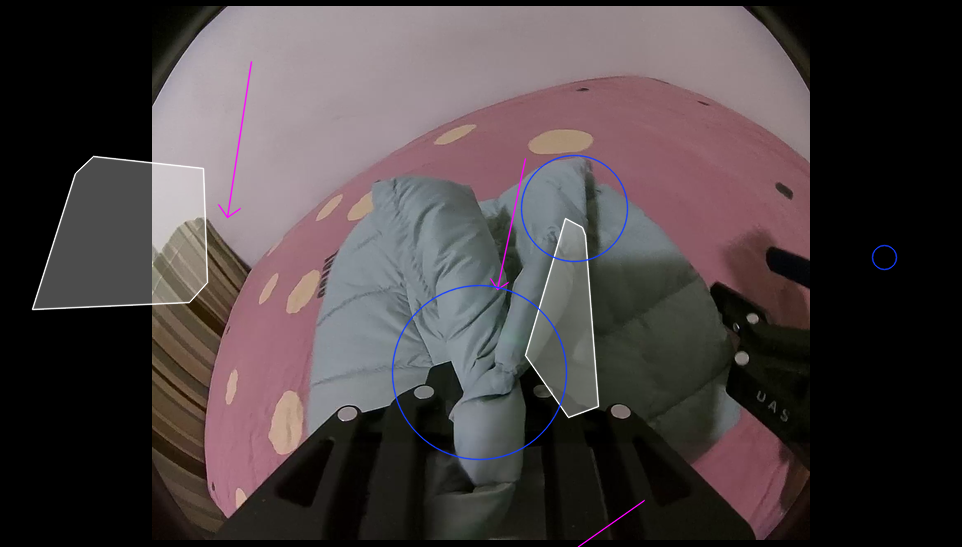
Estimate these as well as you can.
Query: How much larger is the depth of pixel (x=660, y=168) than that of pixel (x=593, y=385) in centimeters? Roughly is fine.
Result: 11
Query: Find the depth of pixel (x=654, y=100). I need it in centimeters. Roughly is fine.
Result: 37
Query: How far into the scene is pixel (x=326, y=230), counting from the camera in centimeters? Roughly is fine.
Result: 51
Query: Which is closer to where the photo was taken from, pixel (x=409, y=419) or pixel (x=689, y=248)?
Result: pixel (x=409, y=419)
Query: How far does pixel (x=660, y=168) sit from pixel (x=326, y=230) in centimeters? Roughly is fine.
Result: 66
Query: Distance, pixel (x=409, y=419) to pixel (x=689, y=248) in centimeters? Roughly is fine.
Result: 25
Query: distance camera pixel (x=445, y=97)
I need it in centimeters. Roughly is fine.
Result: 57
